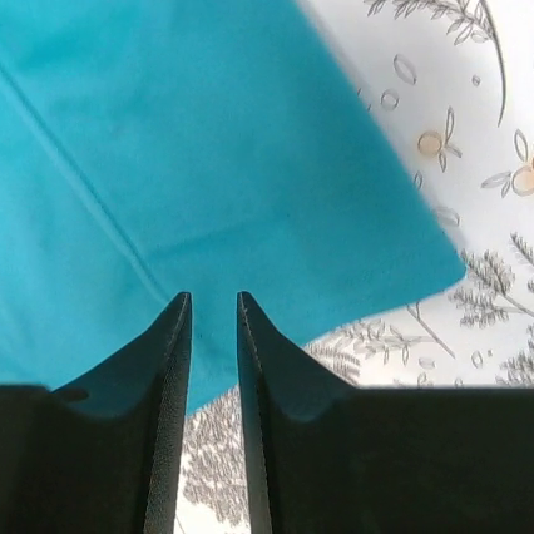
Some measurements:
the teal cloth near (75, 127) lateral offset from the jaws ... 0.060 meters to the left.
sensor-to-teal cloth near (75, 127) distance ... 0.210 meters.
